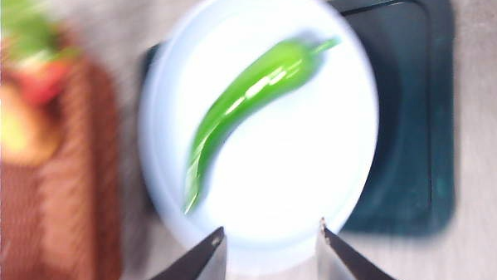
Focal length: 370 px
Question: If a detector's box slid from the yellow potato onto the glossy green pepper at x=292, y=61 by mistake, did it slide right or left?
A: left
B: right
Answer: B

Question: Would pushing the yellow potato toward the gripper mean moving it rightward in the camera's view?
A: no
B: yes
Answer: B

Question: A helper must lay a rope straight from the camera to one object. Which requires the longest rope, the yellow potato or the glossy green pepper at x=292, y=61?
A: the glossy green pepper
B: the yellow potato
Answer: B

